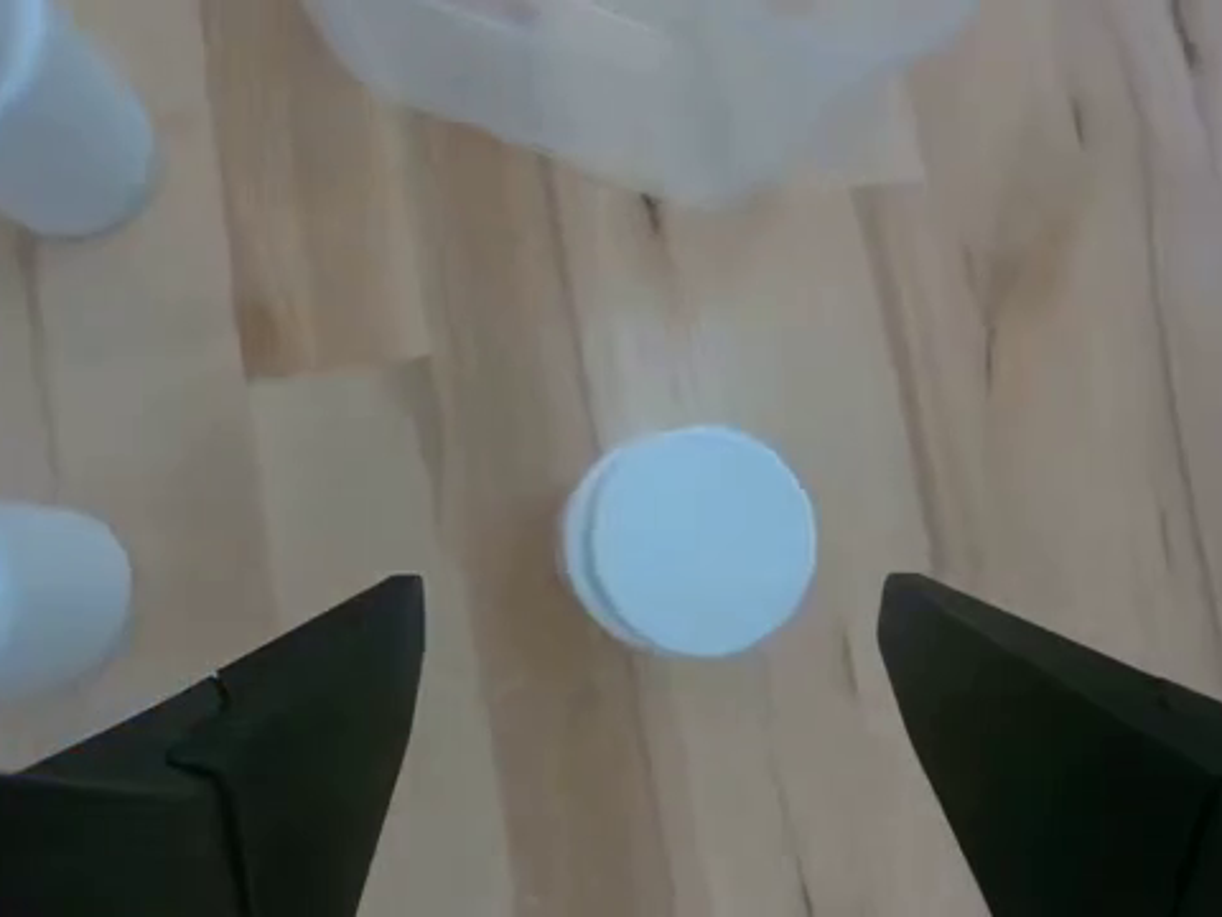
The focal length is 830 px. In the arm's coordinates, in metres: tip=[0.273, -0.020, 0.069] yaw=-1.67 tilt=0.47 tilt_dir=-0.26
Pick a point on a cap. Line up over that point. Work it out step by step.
Cap: at (688, 536)
Where the gripper would land: (638, 598)
Offset right in the picture ≈ 0.007 m
Offset up in the picture ≈ 0.010 m
Picture right, in the arm's axes = (cos(yaw), sin(yaw)) = (cos(-1.67), sin(-1.67)) = (-0.099, -0.995)
Picture up, in the arm's axes = (-sin(yaw), cos(yaw)) = (0.995, -0.099)
Move = offset right * picture right + offset up * picture up = 0.007 * (-0.099, -0.995) + 0.010 * (0.995, -0.099) = (0.009, -0.008) m
New position = tip + move = (0.273, -0.020) + (0.009, -0.008) = (0.282, -0.028) m
Distance to move = sqrt(0.009^2 + (-0.008)^2) = 0.012 m
Lined up already (within 0.02 m)? 0.012 < 0.02, so yes
